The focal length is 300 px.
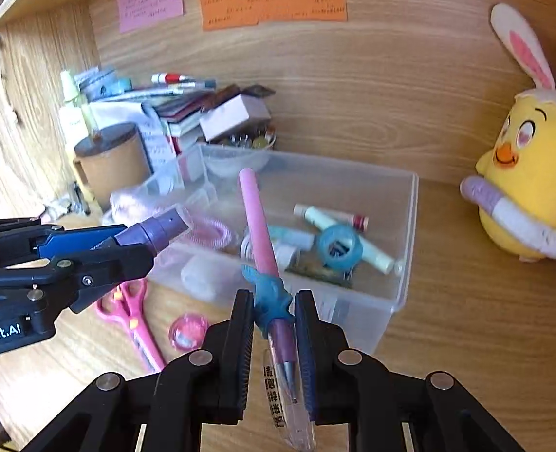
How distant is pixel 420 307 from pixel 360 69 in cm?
28.4

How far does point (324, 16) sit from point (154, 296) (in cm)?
37.3

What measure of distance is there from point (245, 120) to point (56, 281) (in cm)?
31.0

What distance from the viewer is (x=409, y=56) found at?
11.67 inches

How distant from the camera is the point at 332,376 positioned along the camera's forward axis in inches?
2.96

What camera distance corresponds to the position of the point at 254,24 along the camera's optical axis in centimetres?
33.9

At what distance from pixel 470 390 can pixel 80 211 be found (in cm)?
53.6

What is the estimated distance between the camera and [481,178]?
0.247 m

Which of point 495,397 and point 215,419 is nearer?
point 215,419

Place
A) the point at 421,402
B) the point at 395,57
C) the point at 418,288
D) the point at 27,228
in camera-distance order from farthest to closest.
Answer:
the point at 395,57 > the point at 418,288 > the point at 27,228 > the point at 421,402

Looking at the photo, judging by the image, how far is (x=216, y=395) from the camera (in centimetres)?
6.9

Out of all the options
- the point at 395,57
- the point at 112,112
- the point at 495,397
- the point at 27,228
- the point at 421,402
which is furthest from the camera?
the point at 112,112

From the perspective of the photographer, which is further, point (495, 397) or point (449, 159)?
point (449, 159)

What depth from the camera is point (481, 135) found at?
0.313 m

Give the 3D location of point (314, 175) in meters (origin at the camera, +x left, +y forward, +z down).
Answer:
(-0.038, 0.313, -0.053)

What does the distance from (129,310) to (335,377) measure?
0.770 feet

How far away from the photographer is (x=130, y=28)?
1.285ft

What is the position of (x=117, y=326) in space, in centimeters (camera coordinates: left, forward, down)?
(14.9, 24.2, 9.3)

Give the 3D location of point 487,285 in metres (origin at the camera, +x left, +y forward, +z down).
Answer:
(-0.203, 0.236, 0.057)

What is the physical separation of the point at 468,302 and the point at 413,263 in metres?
0.069

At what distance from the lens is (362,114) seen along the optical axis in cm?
36.9

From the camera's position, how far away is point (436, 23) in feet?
0.839

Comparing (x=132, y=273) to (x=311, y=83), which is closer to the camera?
(x=132, y=273)
